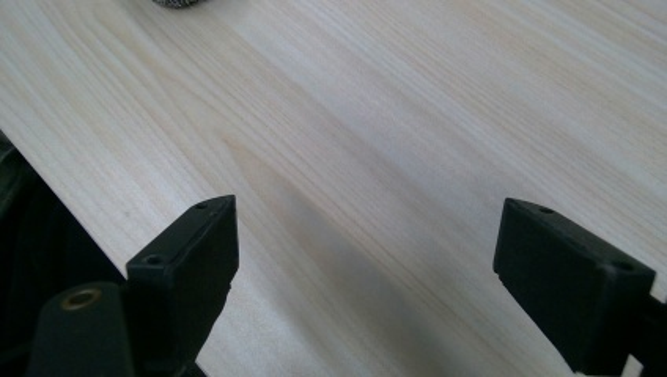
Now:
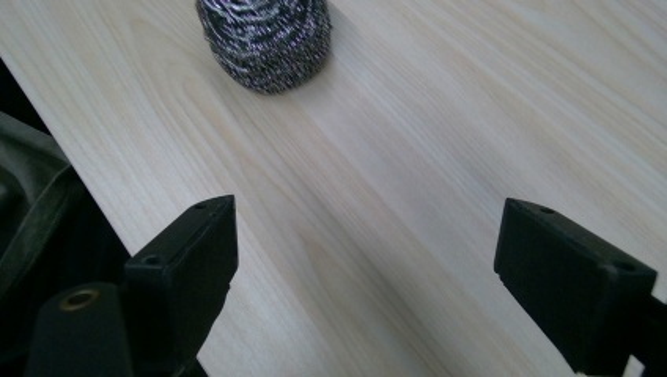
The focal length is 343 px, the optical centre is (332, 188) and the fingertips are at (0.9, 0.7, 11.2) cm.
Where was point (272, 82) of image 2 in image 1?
out of view
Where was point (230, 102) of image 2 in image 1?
[143, 21]
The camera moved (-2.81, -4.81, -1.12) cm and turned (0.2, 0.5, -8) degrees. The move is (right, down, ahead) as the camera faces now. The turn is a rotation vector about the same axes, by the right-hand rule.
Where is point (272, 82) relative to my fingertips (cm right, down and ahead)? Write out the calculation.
In image 1: out of view, so can't triangulate
Depth by eye ≈ 15.9 cm
Right of the camera = (x − centre x) × depth ÷ focal length = (272 − 332) × 15.9 ÷ 343 = -2.8 cm
Down from the camera = (y − centre y) × depth ÷ focal length = (82 − 188) × 15.9 ÷ 343 = -4.9 cm
From the fingertips = (right, down, depth) − fingertips = (-2.8, -4.9, 15.9) − (0.9, 0.7, 11.2) = (-3.7, -5.6, 4.7) cm
Between the fingers? no
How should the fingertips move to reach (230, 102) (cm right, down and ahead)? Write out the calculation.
In image 1: (143, 21)
Lens distortion: small
Corrected for the turn = (143, 21) rotated by (-0.2, -0.5, 8) degrees = (165, -3)
Shift in y = -3 − 102 = -105 px
Pixels from centre = -3 − 188 = -191 px
Depth = (focal length × move down − pixels from centre × move ahead) ÷ shift = (343 × (-4.81) − (-191) × (-1.12)) ÷ (-105) = (-1649.83 − 213.92) ÷ (-105) = -1863.75 ÷ (-105) = 17.8 cm
Right of the camera = (x − centre x) × depth ÷ focal length = (230 − 332) × 17.8 ÷ 343 = -5.3 cm
Down from the camera = (y − centre y) × depth ÷ focal length = (102 − 188) × 17.8 ÷ 343 = -4.5 cm
From the fingertips = (right, down, depth) − fingertips = (-5.3, -4.5, 17.8) − (0.9, 0.7, 11.2) = (-6.2, -5.2, 6.6) cm
Between the fingers? no
